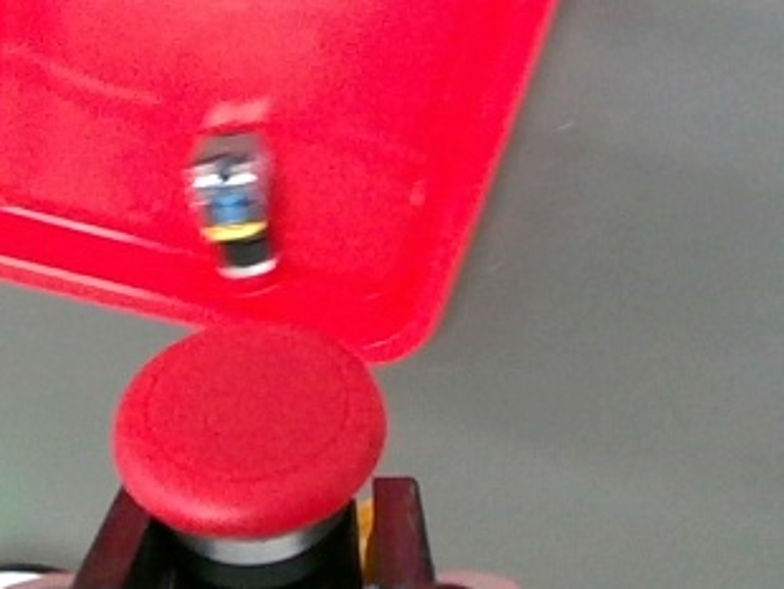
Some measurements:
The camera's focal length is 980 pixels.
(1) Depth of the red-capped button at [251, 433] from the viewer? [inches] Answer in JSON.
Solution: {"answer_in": 5.3}
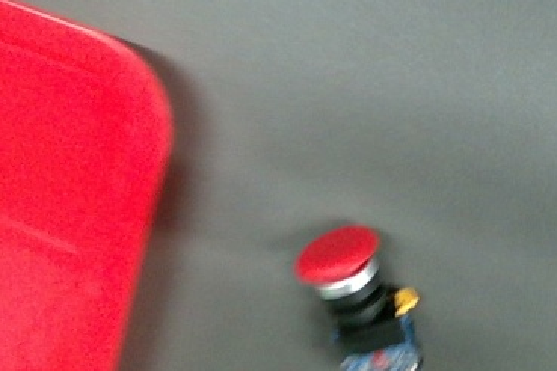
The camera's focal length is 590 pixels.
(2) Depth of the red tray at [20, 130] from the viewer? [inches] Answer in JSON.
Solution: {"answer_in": 10.5}
